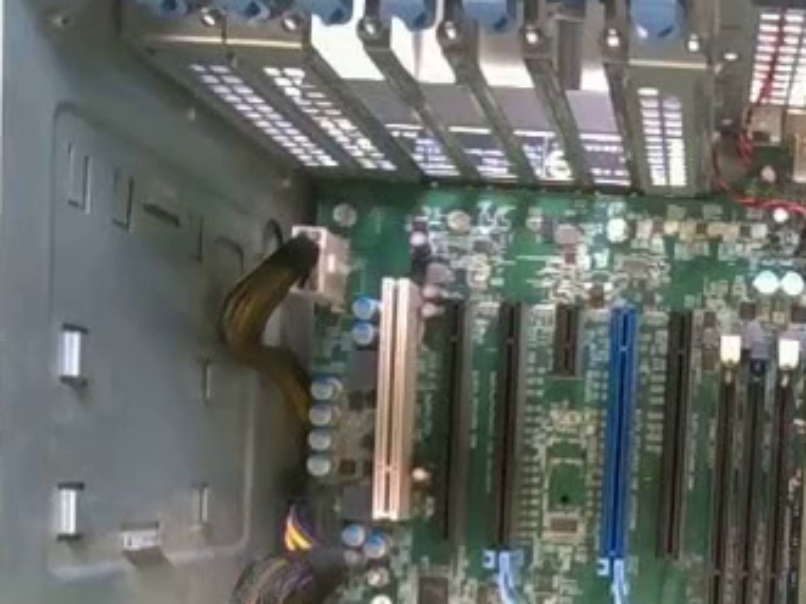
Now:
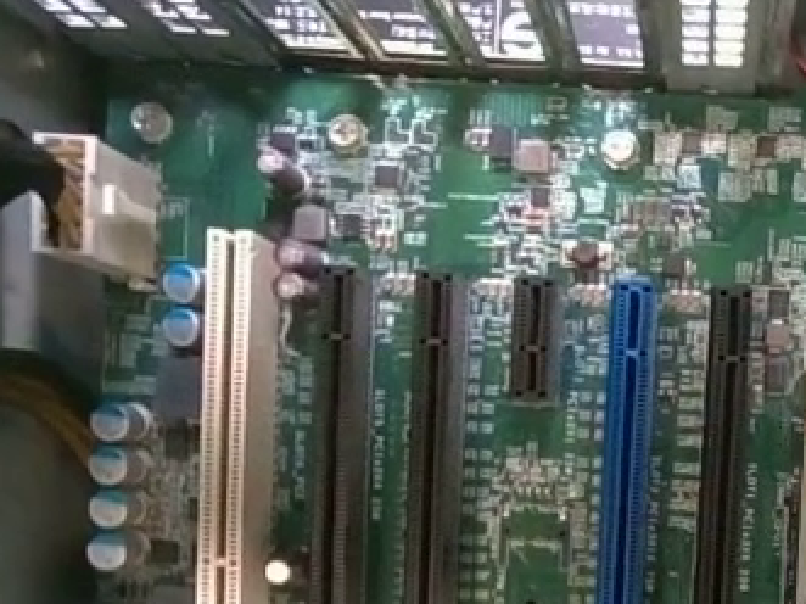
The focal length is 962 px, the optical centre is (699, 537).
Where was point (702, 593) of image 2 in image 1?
[665, 489]
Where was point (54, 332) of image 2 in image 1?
[287, 336]
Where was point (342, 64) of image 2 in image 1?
[455, 181]
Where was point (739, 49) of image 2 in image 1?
[683, 174]
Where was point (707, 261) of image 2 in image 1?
[668, 295]
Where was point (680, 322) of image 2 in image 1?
[652, 331]
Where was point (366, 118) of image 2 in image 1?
[469, 212]
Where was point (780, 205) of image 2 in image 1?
[710, 262]
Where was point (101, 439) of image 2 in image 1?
[316, 398]
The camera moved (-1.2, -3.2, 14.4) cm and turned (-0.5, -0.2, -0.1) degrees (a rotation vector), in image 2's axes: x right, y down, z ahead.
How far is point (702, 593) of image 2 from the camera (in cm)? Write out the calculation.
Same point in image 1: (665, 489)
Lens distortion: small
Corrected for the turn = (665, 489) rotated by (0.5, 0.2, 0.1) degrees = (668, 481)
Disparity in y = 481 − 593 = -112 px
Pixels from centre = 481 − 537 = -56 px
Depth = (focal length × move down − pixels from centre × move ahead) ÷ disparity = (962 × (-3.2) − (-56) × 14.4) ÷ (-112) = (-3078.4 − (-806.4)) ÷ (-112) = -2272 ÷ (-112) = 20.3 cm
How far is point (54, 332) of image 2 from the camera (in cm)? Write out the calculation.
Same point in image 1: (287, 336)
Lens distortion: too large to triangulate
Depth ≈ 19.5 cm
